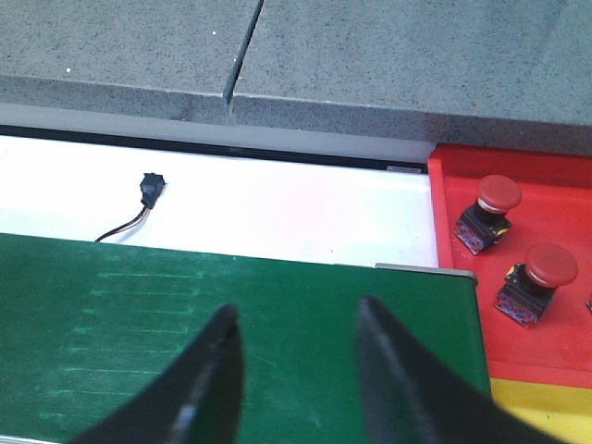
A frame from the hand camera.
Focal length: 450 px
the surface at (189, 154) distance from the surface at (43, 351): 27.6 cm
the surface at (189, 154) depth: 53.2 cm
depth of the surface at (283, 109): 45.6 cm
